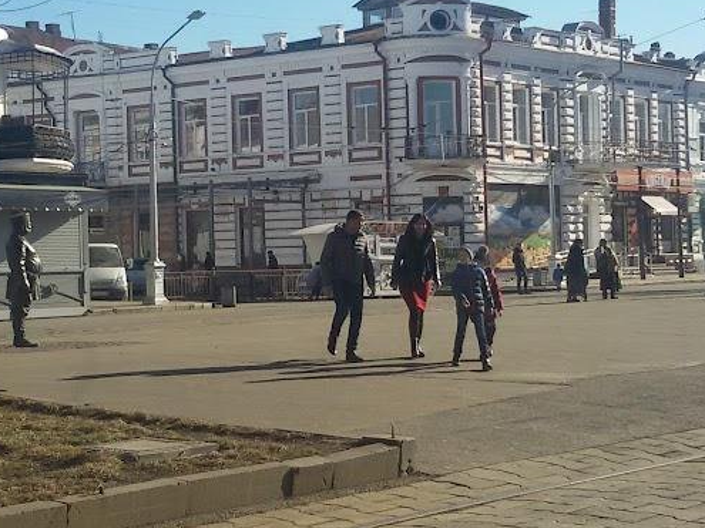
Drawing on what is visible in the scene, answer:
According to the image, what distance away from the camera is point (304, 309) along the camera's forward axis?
3351 cm

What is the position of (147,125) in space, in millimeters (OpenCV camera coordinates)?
(-8190, -5516, 56119)

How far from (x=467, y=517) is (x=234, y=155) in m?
46.1

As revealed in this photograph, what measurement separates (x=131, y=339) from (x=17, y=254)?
289 centimetres

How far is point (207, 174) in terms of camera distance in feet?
181

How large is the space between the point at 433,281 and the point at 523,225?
33940 mm

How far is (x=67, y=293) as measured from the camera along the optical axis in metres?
34.1

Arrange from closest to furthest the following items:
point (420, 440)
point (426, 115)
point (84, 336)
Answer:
point (420, 440), point (84, 336), point (426, 115)

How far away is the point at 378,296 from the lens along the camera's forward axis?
135 ft

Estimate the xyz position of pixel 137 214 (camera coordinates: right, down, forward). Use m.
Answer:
(-8.66, -2.01, 56.60)

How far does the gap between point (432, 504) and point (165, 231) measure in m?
47.2

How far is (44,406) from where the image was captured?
12446 millimetres

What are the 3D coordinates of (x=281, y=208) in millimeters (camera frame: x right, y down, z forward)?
(-2689, -2094, 53215)

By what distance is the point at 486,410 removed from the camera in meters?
13.3

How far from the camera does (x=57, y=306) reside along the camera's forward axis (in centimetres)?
3377

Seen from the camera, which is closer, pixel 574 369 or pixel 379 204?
pixel 574 369

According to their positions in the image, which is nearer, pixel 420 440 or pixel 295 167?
pixel 420 440

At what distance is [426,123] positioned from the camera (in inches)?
2004

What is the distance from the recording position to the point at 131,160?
56.1 m

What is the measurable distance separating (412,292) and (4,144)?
61.7 ft

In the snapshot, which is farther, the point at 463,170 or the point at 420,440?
the point at 463,170

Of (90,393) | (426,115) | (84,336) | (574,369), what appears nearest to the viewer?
(90,393)

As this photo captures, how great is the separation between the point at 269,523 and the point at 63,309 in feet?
84.6
